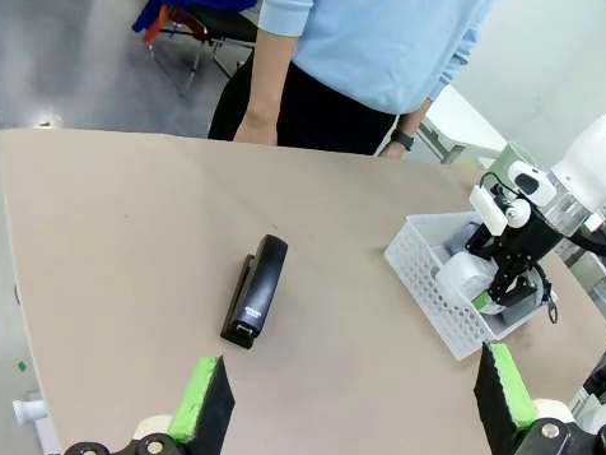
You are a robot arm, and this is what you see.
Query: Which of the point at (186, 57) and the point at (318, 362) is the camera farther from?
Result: The point at (186, 57)
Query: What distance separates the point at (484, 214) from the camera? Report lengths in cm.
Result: 56.4 cm
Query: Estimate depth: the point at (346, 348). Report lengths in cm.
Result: 50.9 cm
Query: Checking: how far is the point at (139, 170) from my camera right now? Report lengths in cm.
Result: 53.0 cm
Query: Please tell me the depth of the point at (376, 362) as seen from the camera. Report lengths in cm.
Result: 51.8 cm
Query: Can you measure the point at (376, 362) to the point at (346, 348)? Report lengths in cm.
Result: 4.2 cm
